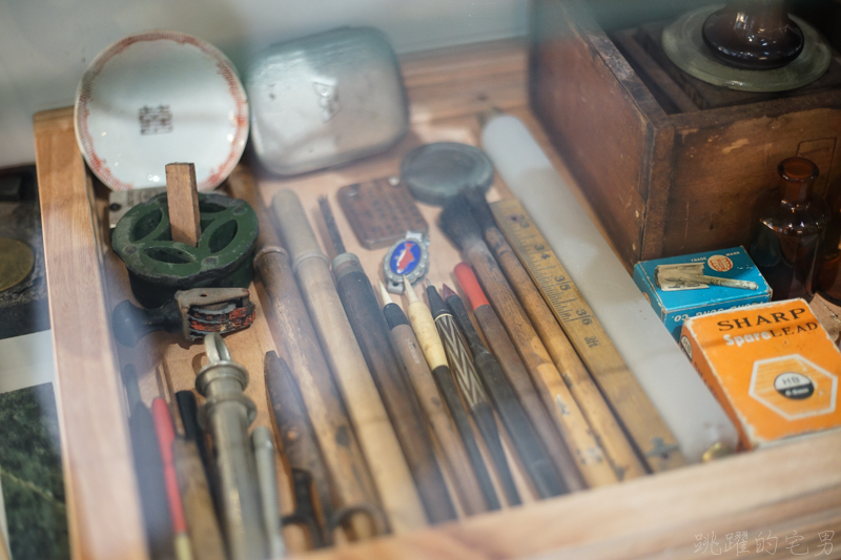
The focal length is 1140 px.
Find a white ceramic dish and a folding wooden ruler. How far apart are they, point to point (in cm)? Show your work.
White ceramic dish: at (161, 111), depth ≈ 66.2 cm
Folding wooden ruler: at (588, 337), depth ≈ 56.0 cm
Difference across the image ≈ 26.6 cm
Depth difference = 66.2 − 56.0 = 10.2 cm
Straight-line distance = √(difference across the image² + depth difference²) = √(26.6² + 10.2²) = 28.5 cm
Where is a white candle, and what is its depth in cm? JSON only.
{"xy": [608, 291], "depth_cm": 58.0}
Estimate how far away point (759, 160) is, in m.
0.57
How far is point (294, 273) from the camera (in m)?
0.60
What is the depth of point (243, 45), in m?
0.68
